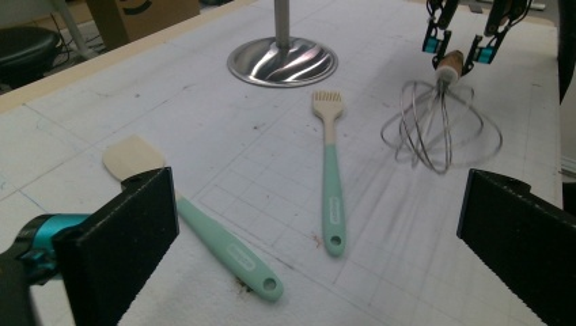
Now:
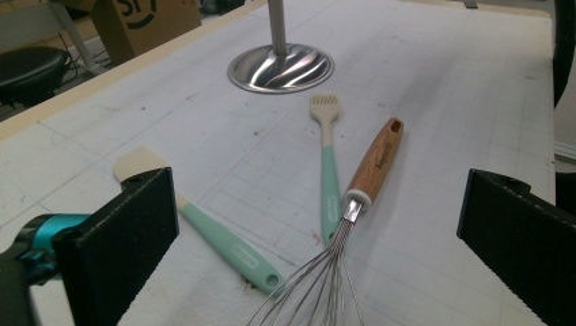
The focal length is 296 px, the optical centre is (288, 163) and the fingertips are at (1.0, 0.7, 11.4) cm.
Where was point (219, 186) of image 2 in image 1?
[215, 181]
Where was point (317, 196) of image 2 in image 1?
[318, 196]
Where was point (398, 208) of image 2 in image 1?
[401, 212]
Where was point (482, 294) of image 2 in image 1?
[489, 306]
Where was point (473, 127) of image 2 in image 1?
[479, 132]
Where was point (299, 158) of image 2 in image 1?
[300, 155]
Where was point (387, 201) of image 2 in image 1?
[391, 205]
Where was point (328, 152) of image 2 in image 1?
[330, 151]
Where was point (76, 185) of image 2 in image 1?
[62, 173]
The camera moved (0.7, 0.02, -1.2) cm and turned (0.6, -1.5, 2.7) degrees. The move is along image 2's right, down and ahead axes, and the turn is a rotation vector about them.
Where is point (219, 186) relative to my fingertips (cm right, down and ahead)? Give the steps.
In image 1: (215, 181)
Lens distortion: small
Corrected for the turn = (215, 181) rotated by (-0.6, 1.5, -2.7) degrees = (224, 187)
Shift in x = 224 - 219 = 5 px, too small to triangulate
Depth ≈ 25.9 cm
Right of the camera = (x - centre x) × depth / focal length = (219 - 288) × 25.9 / 296 = -6.0 cm
Down from the camera = (y - centre y) × depth / focal length = (186 - 163) × 25.9 / 296 = 2.0 cm
From the fingertips = (right, down, depth) - fingertips = (-6.0, 2.0, 25.9) - (1.0, 0.7, 11.4) = (-7.0, 1.3, 14.5) cm
Between the fingers? no
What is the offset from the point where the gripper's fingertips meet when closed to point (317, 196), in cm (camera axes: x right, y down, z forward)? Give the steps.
In image 1: (318, 196)
Lens distortion: small
Corrected for the turn = (318, 196) rotated by (-0.6, 1.5, -2.7) degrees = (327, 198)
Shift in x = 327 - 317 = 10 px
Pixels from centre = 327 - 288 = 39 px
Depth = (focal length × move right - pixels from centre × move ahead) / shift = (296 × 0.7 - 39 × (-1.2)) / 10 = (207.2 - (-46.8)) / 10 = 254 / 10 = 25.4 cm
Right of the camera = (x - centre x) × depth / focal length = (317 - 288) × 25.4 / 296 = 2.5 cm
Down from the camera = (y - centre y) × depth / focal length = (196 - 163) × 25.4 / 296 = 2.8 cm
From the fingertips = (right, down, depth) - fingertips = (2.5, 2.8, 25.4) - (1.0, 0.7, 11.4) = (1.5, 2.1, 14.0) cm
Between the fingers? no
